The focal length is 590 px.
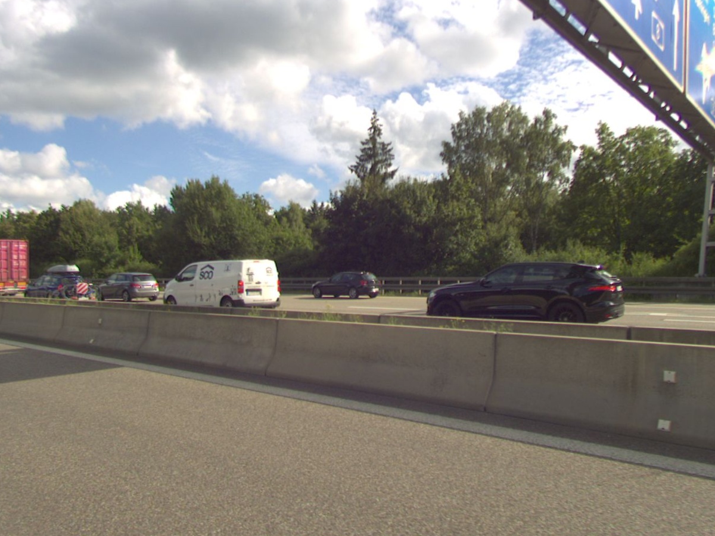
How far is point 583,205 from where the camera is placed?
4958 cm

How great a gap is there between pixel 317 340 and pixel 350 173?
5183 cm

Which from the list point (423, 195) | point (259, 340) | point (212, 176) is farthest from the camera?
point (212, 176)

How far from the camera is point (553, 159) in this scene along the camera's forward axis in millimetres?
49257

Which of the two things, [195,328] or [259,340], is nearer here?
[259,340]

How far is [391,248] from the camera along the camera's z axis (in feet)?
137

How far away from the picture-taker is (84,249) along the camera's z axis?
77537 millimetres

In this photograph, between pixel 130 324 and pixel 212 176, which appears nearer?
pixel 130 324

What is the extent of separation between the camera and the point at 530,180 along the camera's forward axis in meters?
46.9

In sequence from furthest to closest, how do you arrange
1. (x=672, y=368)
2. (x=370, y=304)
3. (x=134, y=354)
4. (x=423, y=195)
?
(x=423, y=195), (x=370, y=304), (x=134, y=354), (x=672, y=368)

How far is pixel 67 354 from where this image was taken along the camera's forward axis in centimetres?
1121

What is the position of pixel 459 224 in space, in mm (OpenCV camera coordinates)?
(6961, -2929, 40741)

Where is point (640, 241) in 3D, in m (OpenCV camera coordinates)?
(20.01, -1.82, 42.63)

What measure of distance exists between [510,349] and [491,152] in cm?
5101

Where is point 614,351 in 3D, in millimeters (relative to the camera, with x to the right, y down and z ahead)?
(2404, 763, 5638)

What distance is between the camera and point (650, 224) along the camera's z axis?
44.4 m

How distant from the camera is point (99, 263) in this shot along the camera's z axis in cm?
6792

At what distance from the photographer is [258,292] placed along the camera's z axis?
18568mm

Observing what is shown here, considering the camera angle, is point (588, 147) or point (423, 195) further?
point (588, 147)

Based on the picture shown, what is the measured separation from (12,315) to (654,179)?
4659cm

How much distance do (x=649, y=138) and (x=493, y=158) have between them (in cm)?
1307

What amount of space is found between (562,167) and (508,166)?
6.69 meters

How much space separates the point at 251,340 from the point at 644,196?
1799 inches
